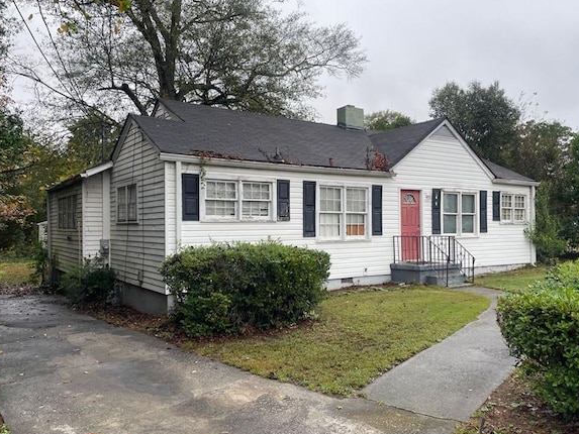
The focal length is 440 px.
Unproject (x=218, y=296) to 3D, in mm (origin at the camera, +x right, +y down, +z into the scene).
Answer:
(-1092, 1226, 6835)

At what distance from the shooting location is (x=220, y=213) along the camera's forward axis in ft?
31.8

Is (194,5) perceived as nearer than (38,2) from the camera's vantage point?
No

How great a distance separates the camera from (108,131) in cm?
1971

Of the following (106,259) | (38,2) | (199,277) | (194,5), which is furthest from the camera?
(194,5)

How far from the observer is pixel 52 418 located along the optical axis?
417cm

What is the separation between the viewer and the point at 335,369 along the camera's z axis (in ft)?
17.5

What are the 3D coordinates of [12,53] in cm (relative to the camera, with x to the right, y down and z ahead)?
(-1043, -615, 1695)

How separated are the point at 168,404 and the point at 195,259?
8.90 feet

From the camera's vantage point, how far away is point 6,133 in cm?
983

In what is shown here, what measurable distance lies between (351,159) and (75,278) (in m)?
7.77

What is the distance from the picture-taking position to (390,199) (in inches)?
490

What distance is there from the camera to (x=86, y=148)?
19185mm

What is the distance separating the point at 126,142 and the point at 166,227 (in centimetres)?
318

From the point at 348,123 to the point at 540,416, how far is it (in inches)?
495

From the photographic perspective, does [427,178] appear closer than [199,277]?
No

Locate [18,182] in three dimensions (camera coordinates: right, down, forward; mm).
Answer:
(-8685, -1116, 14369)

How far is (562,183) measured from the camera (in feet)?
67.5

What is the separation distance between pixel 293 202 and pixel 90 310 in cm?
550

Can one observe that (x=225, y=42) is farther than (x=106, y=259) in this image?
Yes

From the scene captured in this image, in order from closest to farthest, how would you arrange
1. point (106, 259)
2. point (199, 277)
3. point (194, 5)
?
point (199, 277), point (106, 259), point (194, 5)

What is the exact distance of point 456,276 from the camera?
12125mm

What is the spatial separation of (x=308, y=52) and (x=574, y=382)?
67.3ft
